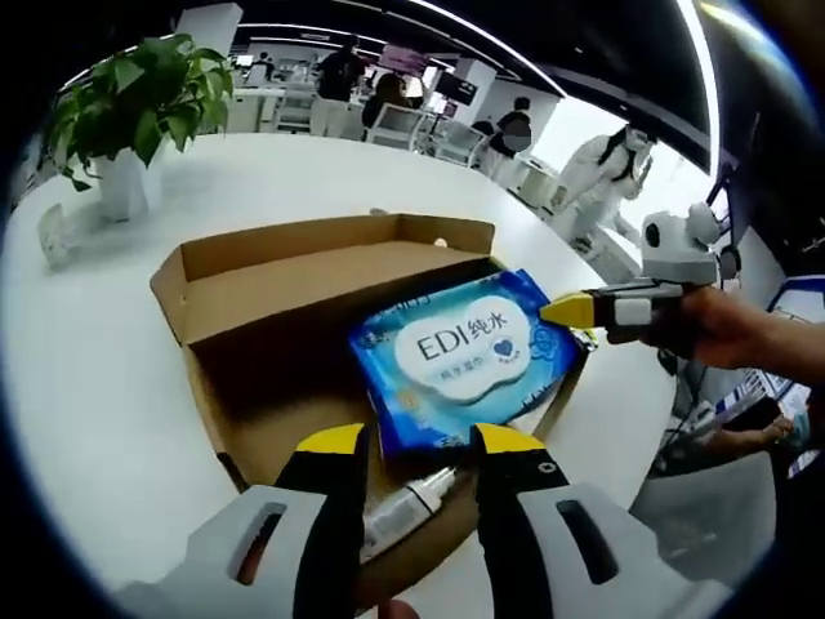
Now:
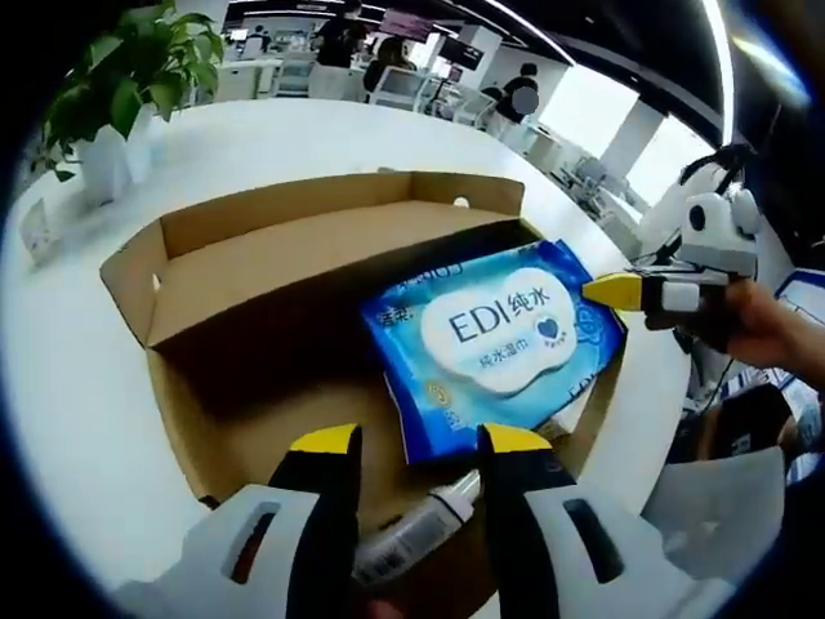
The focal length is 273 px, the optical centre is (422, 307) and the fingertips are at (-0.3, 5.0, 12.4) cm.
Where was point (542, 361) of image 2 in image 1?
[496, 375]
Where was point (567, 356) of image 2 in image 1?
[520, 371]
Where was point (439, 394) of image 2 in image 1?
[409, 401]
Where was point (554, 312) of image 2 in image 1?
[511, 334]
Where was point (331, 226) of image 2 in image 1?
[329, 263]
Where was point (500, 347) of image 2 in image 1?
[459, 364]
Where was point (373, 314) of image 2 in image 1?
[356, 338]
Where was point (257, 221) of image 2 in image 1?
[264, 255]
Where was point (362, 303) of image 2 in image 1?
[348, 329]
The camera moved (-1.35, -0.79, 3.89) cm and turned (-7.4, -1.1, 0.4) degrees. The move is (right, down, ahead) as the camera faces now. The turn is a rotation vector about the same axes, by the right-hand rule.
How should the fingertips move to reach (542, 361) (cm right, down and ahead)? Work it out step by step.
Same point in image 1: (496, 375)
Lens distortion: too large to triangulate
Depth by eye ~ 15.1 cm
Right of the camera ~ 7.2 cm
Down from the camera ~ 3.3 cm
From the fingertips = (right, down, depth) - fingertips = (7.2, 3.3, 15.1) - (-0.3, 5.0, 12.4) = (7.5, -1.7, 2.7) cm
Between the fingers? no
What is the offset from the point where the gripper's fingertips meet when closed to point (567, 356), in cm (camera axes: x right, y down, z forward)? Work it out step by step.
Same point in image 1: (520, 371)
Lens distortion: too large to triangulate
Depth by eye ~ 15.4 cm
Right of the camera ~ 9.2 cm
Down from the camera ~ 3.1 cm
From the fingertips = (right, down, depth) - fingertips = (9.2, 3.1, 15.4) - (-0.3, 5.0, 12.4) = (9.5, -1.9, 3.0) cm
Between the fingers? no
